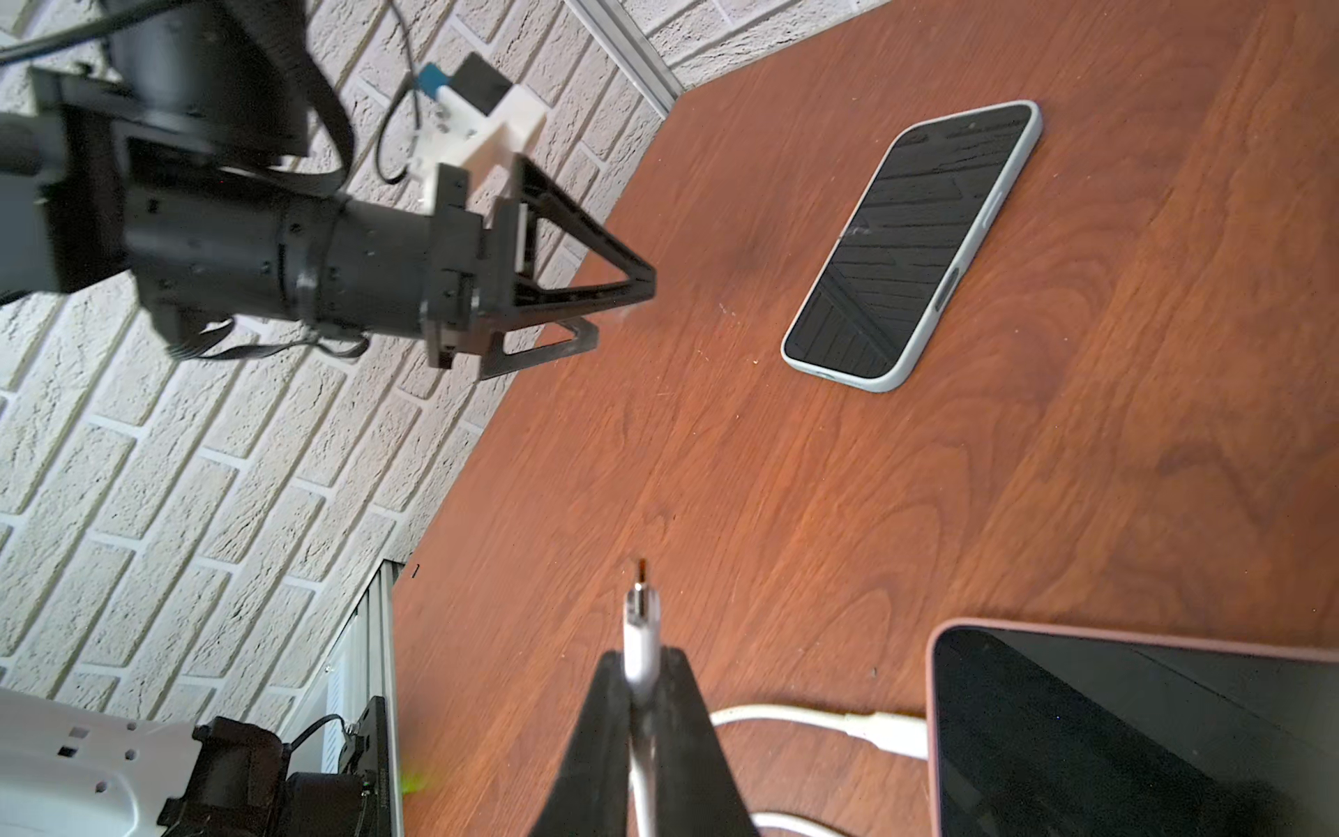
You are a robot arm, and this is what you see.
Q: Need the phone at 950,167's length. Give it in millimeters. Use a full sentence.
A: The real-world length of the phone at 950,167 comes to approximately 156 millimeters.
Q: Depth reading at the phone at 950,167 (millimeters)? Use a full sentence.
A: The range from the camera to the phone at 950,167 is 246 millimeters.
